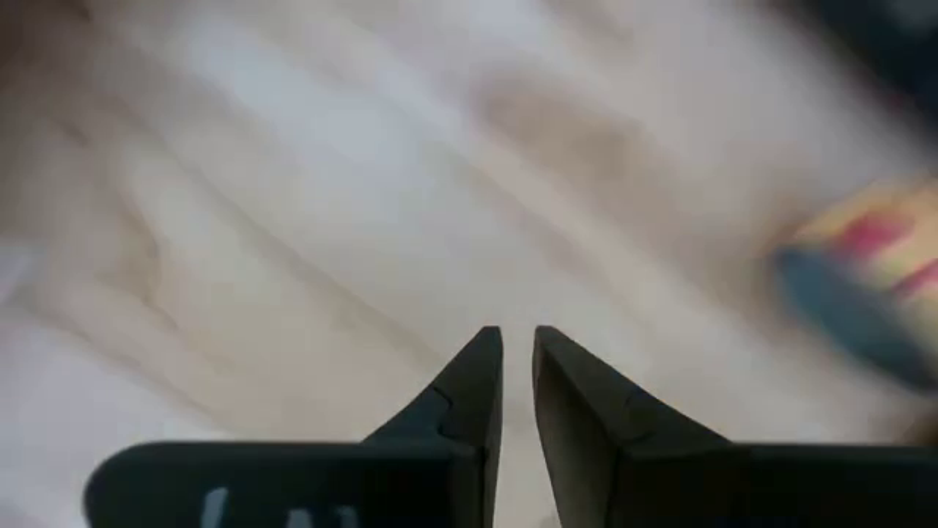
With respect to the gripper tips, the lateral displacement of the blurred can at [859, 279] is 142mm to the right.
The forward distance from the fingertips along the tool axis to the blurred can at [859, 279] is 77mm.
